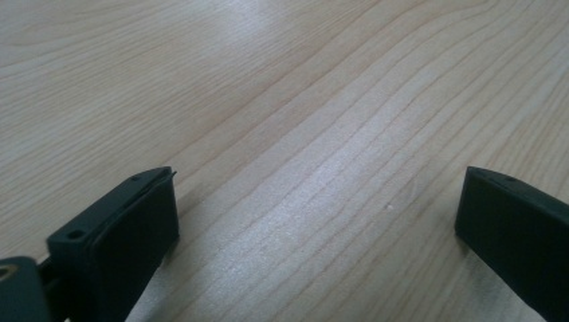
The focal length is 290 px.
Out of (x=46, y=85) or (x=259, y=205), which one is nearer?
(x=259, y=205)

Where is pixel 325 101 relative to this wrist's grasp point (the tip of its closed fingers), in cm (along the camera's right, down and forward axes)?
(0.7, -3.2, 0.6)

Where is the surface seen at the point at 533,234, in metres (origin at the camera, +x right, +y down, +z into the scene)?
(0.053, 0.016, 0.062)

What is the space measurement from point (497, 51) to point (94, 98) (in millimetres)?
179

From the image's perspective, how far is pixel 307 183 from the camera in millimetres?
104

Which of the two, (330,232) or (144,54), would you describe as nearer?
(330,232)

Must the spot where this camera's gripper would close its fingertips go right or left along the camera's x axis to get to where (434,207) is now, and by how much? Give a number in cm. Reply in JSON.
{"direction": "right", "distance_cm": 4.2}

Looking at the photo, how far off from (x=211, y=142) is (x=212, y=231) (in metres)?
0.03

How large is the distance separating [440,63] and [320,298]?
0.11 metres

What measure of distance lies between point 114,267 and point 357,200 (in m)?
0.07

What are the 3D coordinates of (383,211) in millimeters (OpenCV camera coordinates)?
(34, 17, 99)

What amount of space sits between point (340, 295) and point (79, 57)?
0.483ft

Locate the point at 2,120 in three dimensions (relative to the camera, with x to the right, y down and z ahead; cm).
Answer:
(-11.4, -1.7, 11.6)

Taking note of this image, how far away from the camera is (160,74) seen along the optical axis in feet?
0.41

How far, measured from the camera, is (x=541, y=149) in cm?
11.0

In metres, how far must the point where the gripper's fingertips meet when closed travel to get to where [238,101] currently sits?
0.04

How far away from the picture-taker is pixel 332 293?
0.290 ft

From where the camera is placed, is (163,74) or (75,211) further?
(163,74)

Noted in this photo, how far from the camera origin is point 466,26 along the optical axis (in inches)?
5.49

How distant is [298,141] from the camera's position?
0.11 meters

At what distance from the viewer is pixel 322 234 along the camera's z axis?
0.10m

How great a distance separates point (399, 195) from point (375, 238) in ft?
0.06

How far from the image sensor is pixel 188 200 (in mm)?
101

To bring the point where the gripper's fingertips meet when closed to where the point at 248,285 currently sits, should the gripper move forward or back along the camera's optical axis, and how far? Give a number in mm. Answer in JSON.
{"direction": "back", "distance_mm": 24}

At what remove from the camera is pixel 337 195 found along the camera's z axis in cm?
10.2
